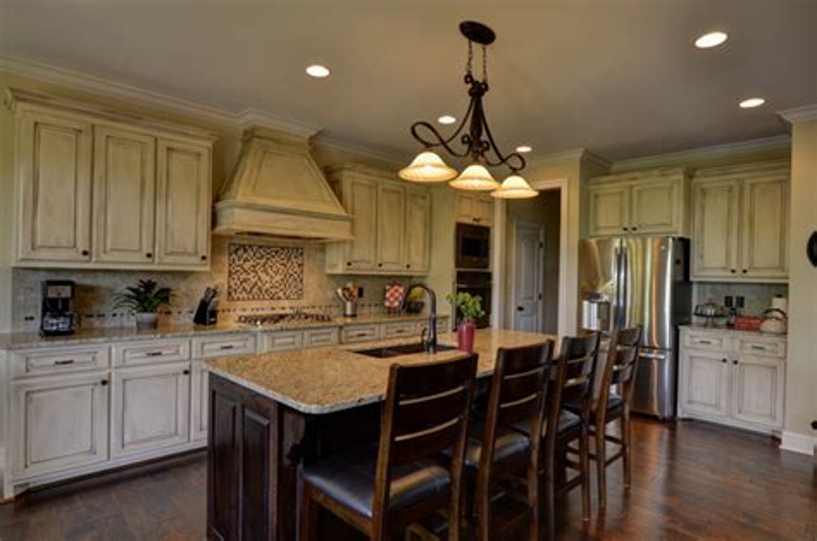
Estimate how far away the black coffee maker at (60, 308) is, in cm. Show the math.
Edges: (58, 280), (57, 335)
True span ≈ 35.9 cm
Span in the image = √((58 - 57)² + (335 - 280)²) = 55 px
Focal length ≈ 470 px
Distance = focal length × true span / span in the image = 470 × 35.9 / 55 = 306.8 cm
